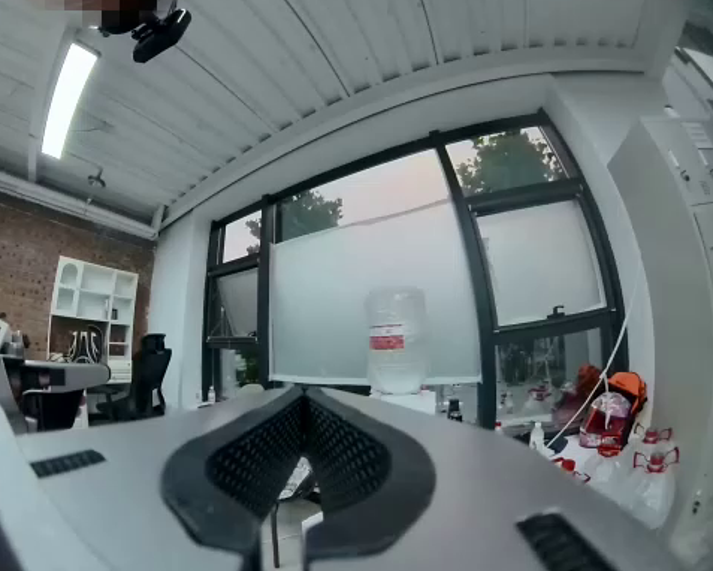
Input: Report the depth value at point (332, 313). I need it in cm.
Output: 177.1 cm.
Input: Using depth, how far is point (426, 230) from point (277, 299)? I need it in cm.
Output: 138.7 cm.
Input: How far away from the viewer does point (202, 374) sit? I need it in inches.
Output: 81.8 in.
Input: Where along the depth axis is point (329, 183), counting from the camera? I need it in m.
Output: 2.013 m.
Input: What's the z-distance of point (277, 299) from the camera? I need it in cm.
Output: 198.4 cm.
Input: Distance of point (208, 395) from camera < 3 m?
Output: Yes.
